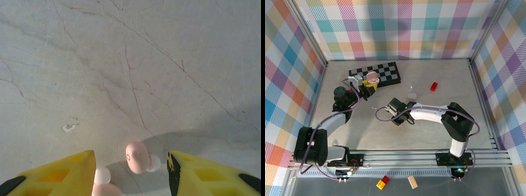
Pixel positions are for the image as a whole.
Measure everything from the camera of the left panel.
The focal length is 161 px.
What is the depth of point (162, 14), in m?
0.113
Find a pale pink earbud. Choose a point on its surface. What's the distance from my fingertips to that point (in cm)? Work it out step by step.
Where the fingertips would meet: pixel (131, 159), depth ≈ 9.3 cm
Pale pink earbud: pixel (137, 157), depth ≈ 11.1 cm
Ahead = object depth - fingertip depth = 11.1 - 9.3 = 1.8 cm
Right of the fingertips ≈ 0.5 cm
Down from the fingertips ≈ 0.6 cm
Total distance = sqrt(ahead^2 + right^2 + down^2) = sqrt(1.8^2 + 0.5^2 + 0.6^2) = 2.0 cm
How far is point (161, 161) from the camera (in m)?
0.122
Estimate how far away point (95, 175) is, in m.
0.110
